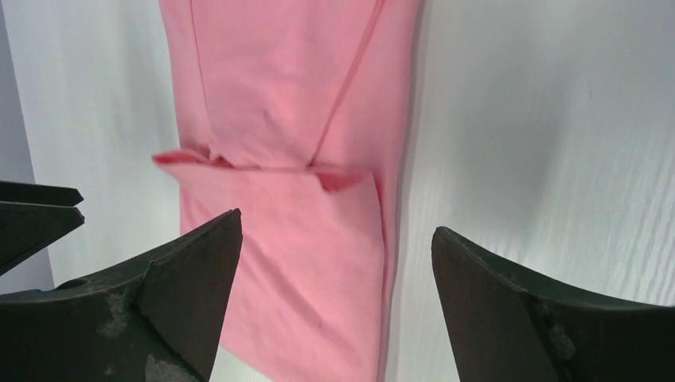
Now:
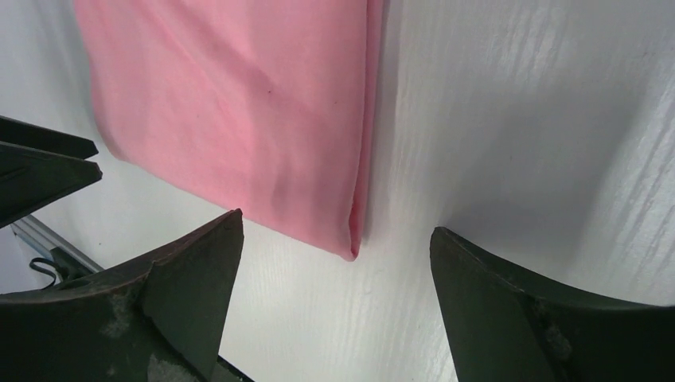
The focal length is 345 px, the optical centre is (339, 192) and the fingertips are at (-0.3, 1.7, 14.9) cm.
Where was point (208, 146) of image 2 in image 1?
[270, 344]
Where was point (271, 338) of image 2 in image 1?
out of view
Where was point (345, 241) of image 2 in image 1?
out of view
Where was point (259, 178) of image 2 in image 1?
[307, 375]
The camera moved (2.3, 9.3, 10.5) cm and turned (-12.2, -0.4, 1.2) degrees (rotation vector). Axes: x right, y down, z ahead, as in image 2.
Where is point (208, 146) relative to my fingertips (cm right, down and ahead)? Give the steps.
In image 1: (270, 344)
Lens distortion: small
Without the rotation = (270, 344) rotated by (12.2, 0.4, -1.2) degrees = (279, 264)
Disparity in y = 264 − 146 = 118 px
Pixels from centre = 264 − 192 = 72 px
Depth = (focal length × move down − pixels from centre × move ahead) / disparity = (345 × 9.3 − 72 × 10.5) / 118 = (3208.5 − 756) / 118 = 2452.5 / 118 = 20.8 cm
Right of the camera = (x − centre x) × depth / focal length = (208 − 339) × 20.8 / 345 = -7.9 cm
Down from the camera = (y − centre y) × depth / focal length = (146 − 192) × 20.8 / 345 = -2.8 cm
Offset = (right, down, depth) − fingertips = (-7.9, -2.8, 20.8) − (-0.3, 1.7, 14.9) = (-7.6, -4.5, 5.9) cm
Between the fingers? no
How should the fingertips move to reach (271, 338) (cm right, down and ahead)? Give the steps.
In image 1: out of view, so can't triangulate
Estimated depth ≈ 26.2 cm
Right of the camera = (x − centre x) × depth / focal length = (271 − 339) × 26.2 / 345 = -5.2 cm
Down from the camera = (y − centre y) × depth / focal length = (338 − 192) × 26.2 / 345 = 11.1 cm
Offset = (right, down, depth) − fingertips = (-5.2, 11.1, 26.2) − (-0.3, 1.7, 14.9) = (-4.9, 9.4, 11.3) cm
Between the fingers? no
